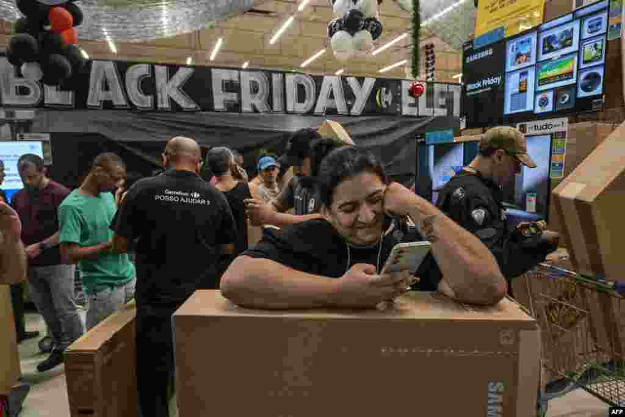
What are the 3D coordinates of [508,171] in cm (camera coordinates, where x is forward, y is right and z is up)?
(206, 106, 20)

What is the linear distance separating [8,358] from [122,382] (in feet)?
4.26

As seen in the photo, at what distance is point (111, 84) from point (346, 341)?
488 centimetres

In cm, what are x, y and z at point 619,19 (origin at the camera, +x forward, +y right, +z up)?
(200, 161, 99)

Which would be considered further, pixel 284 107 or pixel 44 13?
pixel 284 107

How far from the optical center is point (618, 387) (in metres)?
1.41

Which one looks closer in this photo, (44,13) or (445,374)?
(445,374)

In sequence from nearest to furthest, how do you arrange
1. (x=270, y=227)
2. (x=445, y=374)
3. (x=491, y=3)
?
(x=445, y=374) < (x=270, y=227) < (x=491, y=3)

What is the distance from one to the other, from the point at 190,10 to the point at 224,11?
34cm

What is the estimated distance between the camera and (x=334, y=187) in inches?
40.3

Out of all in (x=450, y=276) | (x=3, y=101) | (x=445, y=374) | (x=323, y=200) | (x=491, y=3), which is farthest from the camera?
(x=3, y=101)

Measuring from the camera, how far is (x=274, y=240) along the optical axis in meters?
1.04

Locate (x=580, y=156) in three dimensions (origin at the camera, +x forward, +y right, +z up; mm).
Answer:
(2201, 1548, 300)

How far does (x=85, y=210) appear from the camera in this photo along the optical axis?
7.63ft

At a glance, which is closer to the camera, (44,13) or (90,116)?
(44,13)

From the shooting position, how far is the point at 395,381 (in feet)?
2.42

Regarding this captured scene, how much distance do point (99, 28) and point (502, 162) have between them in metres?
4.65

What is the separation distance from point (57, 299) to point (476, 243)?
3.14 meters

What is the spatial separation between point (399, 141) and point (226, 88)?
263 cm

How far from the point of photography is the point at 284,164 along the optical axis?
2.51 metres

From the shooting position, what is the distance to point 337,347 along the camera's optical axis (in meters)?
0.74

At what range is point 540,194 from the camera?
2.22 metres

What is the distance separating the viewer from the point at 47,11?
134 inches
